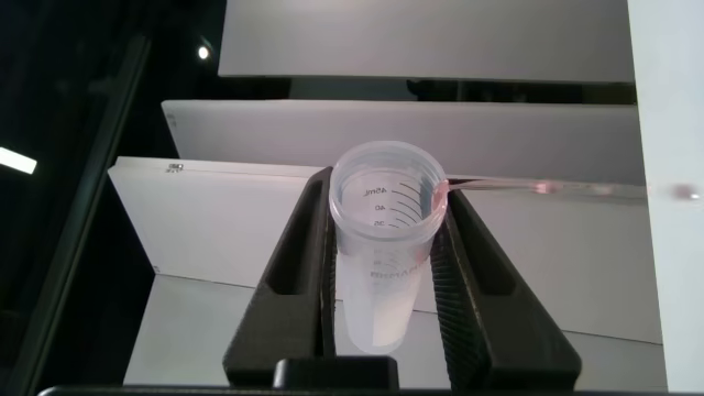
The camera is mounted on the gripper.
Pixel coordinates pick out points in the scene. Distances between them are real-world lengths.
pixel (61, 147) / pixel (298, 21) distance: 6.5ft
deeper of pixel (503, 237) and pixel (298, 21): pixel (298, 21)
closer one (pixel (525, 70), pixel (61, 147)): pixel (525, 70)
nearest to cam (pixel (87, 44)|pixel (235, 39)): pixel (235, 39)
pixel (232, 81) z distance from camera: 5.4ft
